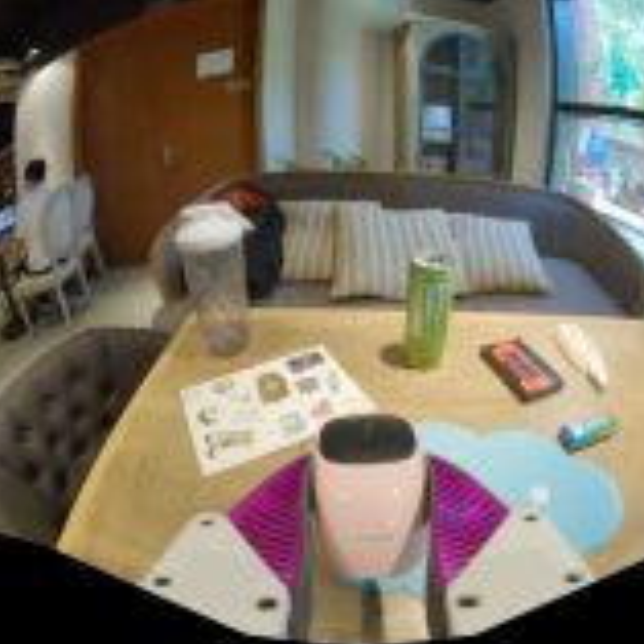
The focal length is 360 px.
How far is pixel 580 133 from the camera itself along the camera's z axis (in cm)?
156.5

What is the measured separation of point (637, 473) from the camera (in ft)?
0.861

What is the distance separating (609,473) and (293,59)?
10.043 feet

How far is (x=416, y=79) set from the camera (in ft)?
6.430

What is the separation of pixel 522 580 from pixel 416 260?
0.392 m

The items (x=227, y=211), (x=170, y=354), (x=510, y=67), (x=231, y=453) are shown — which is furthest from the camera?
(x=510, y=67)

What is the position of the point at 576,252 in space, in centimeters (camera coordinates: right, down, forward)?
(109.5, -31.0, 125.4)

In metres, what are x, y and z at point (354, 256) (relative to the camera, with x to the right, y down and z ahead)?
(0.107, -0.219, 1.181)

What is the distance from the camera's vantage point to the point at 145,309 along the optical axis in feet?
7.569

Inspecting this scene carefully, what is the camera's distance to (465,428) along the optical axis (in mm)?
376

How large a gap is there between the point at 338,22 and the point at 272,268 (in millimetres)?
2277

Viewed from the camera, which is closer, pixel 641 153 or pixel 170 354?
pixel 170 354

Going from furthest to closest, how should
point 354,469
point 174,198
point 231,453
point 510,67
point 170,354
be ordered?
1. point 174,198
2. point 510,67
3. point 170,354
4. point 231,453
5. point 354,469

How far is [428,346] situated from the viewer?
0.457 m

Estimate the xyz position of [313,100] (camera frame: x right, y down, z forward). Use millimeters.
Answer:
(-107, -1703, 2391)

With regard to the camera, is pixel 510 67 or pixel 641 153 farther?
pixel 510 67

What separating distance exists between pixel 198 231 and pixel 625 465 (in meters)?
0.601

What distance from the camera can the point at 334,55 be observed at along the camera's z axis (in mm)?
2180

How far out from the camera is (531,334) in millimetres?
532

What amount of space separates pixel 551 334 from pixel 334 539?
56.5 cm

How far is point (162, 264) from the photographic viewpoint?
3.866 feet

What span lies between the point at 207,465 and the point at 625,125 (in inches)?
87.79
